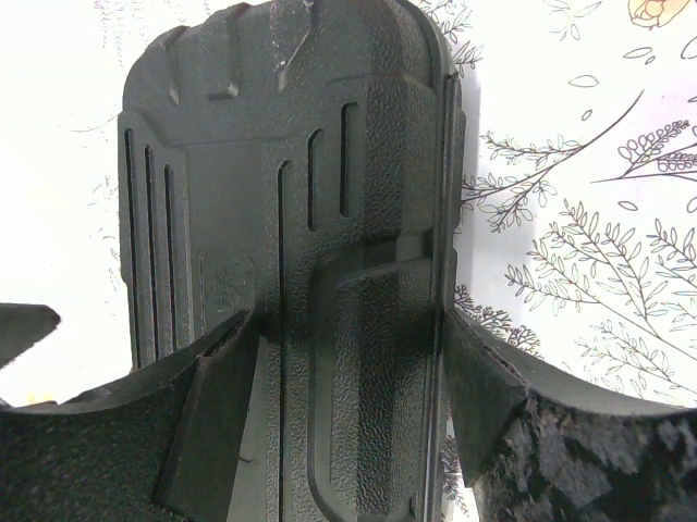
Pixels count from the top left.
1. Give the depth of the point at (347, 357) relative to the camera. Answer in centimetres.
about 12.6cm
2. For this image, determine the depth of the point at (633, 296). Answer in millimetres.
about 143mm
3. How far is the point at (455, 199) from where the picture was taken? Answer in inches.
about 5.7in
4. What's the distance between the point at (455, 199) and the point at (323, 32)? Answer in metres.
about 0.067m
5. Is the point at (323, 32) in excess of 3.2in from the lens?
yes
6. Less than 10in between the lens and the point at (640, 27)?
yes
